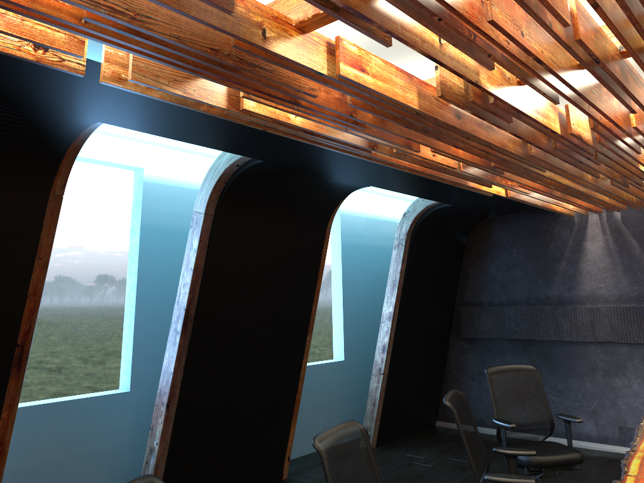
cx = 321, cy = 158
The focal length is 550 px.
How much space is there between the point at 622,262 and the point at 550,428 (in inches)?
113

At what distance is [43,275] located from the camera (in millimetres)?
3966

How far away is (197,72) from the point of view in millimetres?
2586

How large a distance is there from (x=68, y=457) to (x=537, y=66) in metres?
4.98

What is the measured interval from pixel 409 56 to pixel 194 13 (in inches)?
86.8

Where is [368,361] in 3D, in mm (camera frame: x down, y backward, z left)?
(3018, -8192, -696)

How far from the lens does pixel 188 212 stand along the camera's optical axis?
6.24 metres

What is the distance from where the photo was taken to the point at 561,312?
24.4ft

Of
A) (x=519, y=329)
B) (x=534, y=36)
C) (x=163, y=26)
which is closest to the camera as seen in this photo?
(x=163, y=26)

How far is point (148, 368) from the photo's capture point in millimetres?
5550

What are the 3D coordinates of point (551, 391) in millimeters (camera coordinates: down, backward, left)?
(3114, -7381, -3068)

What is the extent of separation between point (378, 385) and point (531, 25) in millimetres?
5957

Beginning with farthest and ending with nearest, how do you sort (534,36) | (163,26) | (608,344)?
1. (608,344)
2. (534,36)
3. (163,26)

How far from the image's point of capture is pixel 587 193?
5.90m

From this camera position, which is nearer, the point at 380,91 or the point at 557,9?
the point at 557,9

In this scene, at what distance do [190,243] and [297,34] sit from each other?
9.88 ft

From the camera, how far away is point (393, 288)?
736cm

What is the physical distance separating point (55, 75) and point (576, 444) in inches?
294

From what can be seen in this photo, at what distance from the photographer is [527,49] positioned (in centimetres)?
242

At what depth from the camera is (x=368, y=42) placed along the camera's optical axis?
3.74 metres

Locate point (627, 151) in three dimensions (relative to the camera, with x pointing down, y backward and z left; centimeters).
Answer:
(-6, -417, -231)

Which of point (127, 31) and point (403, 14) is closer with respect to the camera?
point (127, 31)

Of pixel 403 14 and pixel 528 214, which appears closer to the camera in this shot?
pixel 403 14
